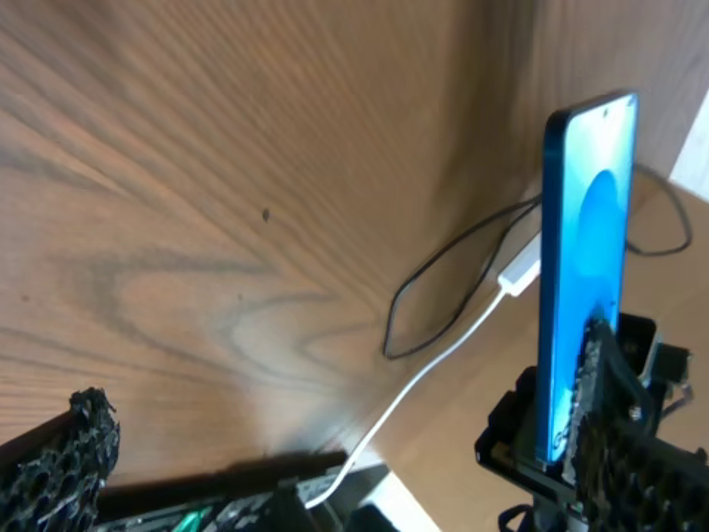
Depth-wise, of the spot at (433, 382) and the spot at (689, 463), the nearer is the spot at (689, 463).
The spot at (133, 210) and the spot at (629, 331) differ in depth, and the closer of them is the spot at (133, 210).
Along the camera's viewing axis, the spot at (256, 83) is 19.1 centimetres out.
